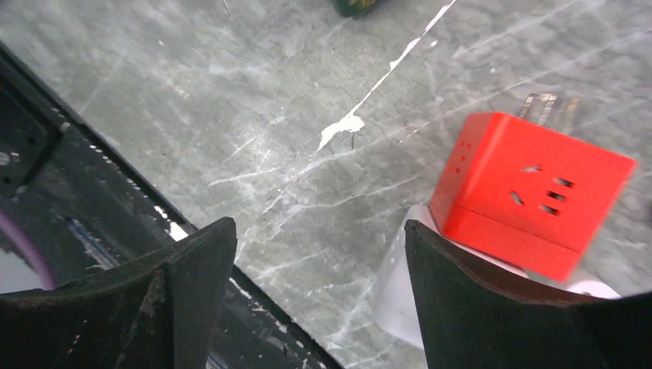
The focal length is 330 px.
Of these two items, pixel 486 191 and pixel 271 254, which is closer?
pixel 486 191

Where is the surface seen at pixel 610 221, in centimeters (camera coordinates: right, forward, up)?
(16.2, 19.1, -2.2)

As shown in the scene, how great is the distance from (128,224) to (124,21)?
14.1 centimetres

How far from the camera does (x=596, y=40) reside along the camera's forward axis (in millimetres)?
177

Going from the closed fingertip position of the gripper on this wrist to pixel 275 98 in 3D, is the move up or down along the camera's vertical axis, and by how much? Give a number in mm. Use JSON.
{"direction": "up", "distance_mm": 72}

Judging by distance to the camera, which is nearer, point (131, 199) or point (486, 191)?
point (486, 191)

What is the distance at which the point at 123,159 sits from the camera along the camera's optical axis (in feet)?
0.78

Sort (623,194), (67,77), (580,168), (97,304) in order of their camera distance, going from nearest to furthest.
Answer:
1. (97,304)
2. (580,168)
3. (623,194)
4. (67,77)

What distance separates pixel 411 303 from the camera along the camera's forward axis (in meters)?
0.16

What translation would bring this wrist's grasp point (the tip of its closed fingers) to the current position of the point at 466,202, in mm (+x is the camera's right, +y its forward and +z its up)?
(64, -4, 10)

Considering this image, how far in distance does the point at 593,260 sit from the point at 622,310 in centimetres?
19.9

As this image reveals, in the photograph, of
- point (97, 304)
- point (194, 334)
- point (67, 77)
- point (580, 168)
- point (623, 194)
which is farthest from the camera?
point (67, 77)

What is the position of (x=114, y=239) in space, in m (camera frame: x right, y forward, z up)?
(-0.164, 0.248, -0.042)

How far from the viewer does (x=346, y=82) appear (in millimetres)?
202

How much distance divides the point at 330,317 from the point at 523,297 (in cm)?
18.8

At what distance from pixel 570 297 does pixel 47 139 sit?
30.6 cm

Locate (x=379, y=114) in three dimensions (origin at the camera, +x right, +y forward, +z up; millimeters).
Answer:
(29, 202, 41)

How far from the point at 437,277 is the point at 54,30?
0.957ft

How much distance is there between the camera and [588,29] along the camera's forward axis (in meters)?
0.18

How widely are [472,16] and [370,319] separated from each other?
0.649 feet

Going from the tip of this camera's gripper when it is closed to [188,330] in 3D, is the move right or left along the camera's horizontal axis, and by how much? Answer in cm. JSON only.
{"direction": "left", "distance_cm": 3.8}

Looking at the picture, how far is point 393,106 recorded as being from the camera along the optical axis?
0.657 feet

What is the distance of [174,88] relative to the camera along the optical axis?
22.2 cm

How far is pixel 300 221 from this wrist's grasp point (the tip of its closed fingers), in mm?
76

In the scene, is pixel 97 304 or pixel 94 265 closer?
pixel 97 304

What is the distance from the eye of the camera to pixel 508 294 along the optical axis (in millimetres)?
65

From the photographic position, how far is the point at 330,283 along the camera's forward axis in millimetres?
227
